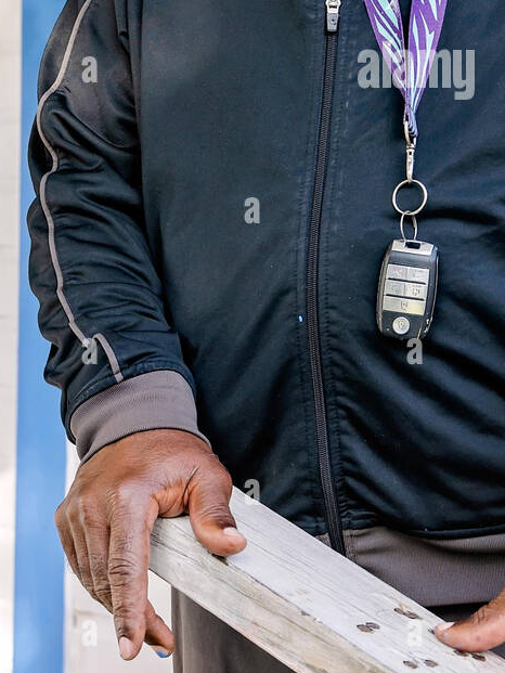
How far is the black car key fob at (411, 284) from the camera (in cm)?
147.9
